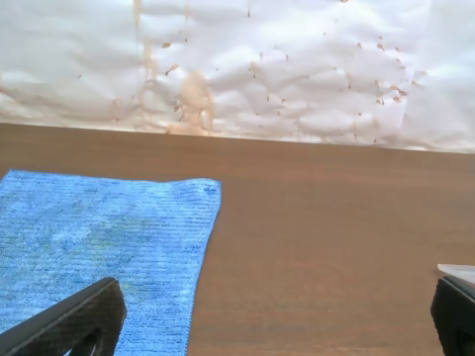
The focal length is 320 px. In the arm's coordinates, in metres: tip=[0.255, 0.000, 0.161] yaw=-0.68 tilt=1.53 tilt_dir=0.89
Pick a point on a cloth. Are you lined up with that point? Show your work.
Cloth: at (60, 230)
Spot straight below the gripper: below the image
Gap right in the image ≈ -0.235 m
Gap up in the image ≈ 0.200 m
Image right, in the arm's axes = (cos(yaw), sin(yaw)) = (cos(-0.68), sin(-0.68)) = (0.778, -0.629)
Image up, in the arm's axes = (-sin(yaw), cos(yaw)) = (0.629, 0.778)
Move = gap right × image right + gap up × image up = -0.235 × (0.778, -0.629) + 0.200 × (0.629, 0.778) = (-0.057, 0.303) m
New position = tip + move = (0.255, 0.000) + (-0.057, 0.303) = (0.198, 0.303) m
Distance to move = √((-0.057)² + 0.303²) = 0.308 m
Lined up (within 0.02 m)? 0.308 ≥ 0.02, so no
